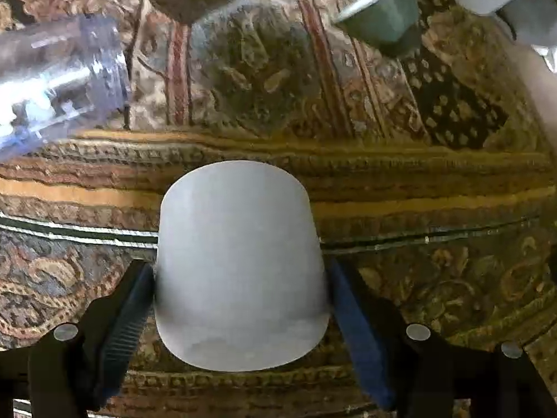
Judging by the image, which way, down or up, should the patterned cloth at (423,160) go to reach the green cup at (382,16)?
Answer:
Up
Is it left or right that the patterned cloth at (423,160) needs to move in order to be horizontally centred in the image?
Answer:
Left
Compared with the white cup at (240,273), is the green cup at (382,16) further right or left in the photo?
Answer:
Right
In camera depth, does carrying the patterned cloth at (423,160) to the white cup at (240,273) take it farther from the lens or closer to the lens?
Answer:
Closer
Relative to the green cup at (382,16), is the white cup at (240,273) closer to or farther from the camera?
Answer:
Closer
